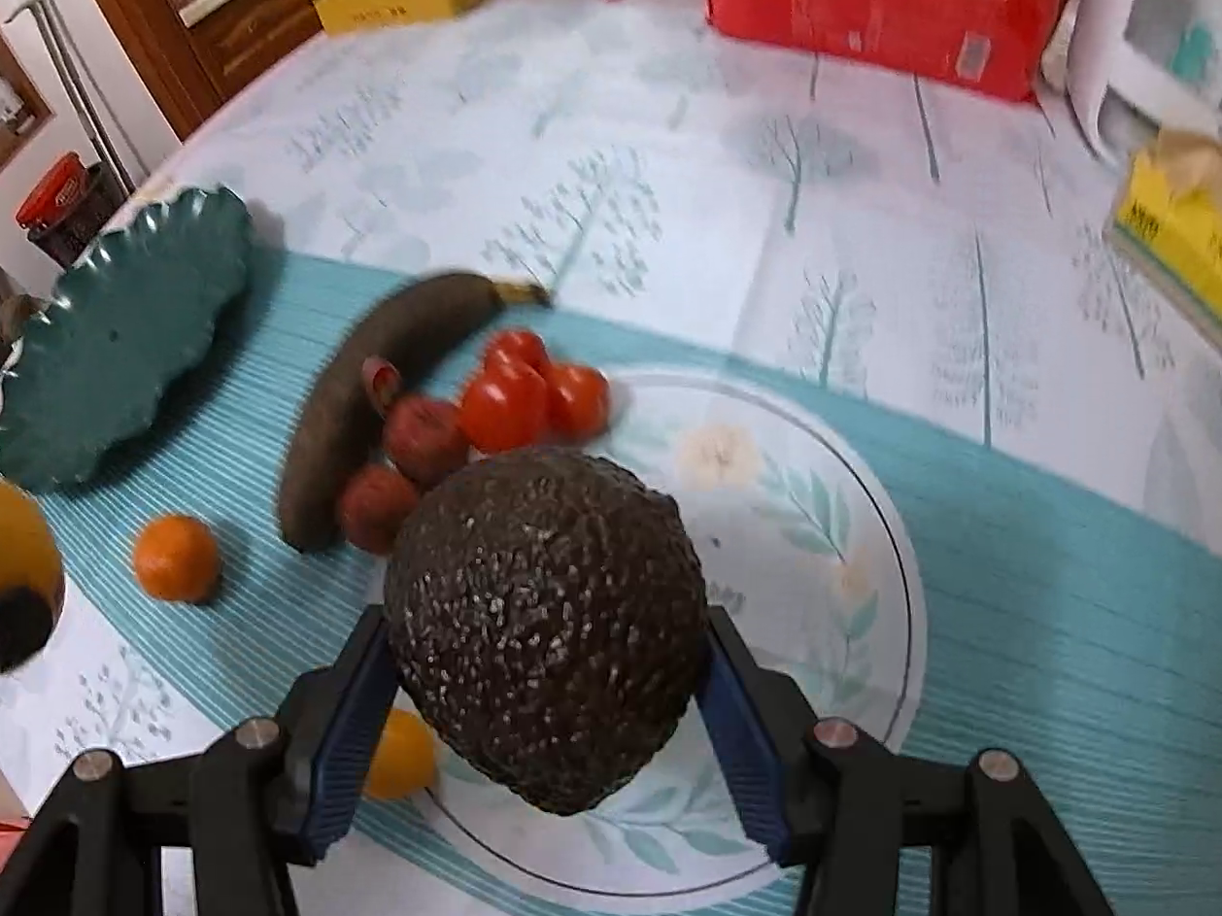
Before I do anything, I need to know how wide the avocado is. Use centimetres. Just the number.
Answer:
5.7
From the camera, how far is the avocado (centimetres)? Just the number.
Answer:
8.5
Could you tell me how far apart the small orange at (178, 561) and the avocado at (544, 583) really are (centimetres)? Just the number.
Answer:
18.7
